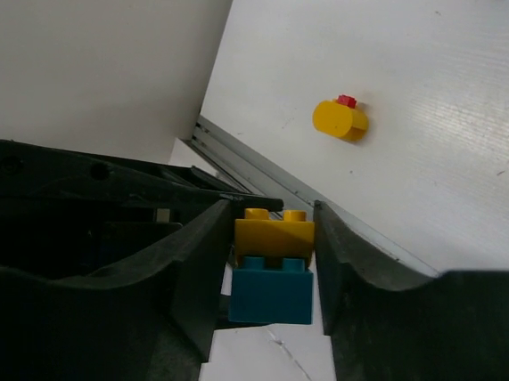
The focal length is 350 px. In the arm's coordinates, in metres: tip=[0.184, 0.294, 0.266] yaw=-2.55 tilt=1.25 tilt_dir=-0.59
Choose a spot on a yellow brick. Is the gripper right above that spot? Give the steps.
Yellow brick: at (261, 236)
Spot straight below the gripper: (491, 222)
Offset right in the picture ≈ 0.007 m (measured in the arm's xy plane; from this camera angle, the point appears left of the landing spot)
Offset up in the picture ≈ -0.011 m
Picture right, in the arm's axes = (cos(yaw), sin(yaw)) = (cos(-2.55), sin(-2.55)) = (-0.830, -0.558)
Picture up, in the arm's axes = (-sin(yaw), cos(yaw)) = (0.558, -0.830)
Move = offset right × picture right + offset up × picture up = 0.007 × (-0.830, -0.558) + (-0.011) × (0.558, -0.830) = (-0.012, 0.005) m
Target = tip + move = (0.184, 0.294) + (-0.012, 0.005) = (0.172, 0.299) m
Distance to move = √((-0.012)² + 0.005²) = 0.013 m
Lined up (within 0.02 m)? 0.013 < 0.02, so yes
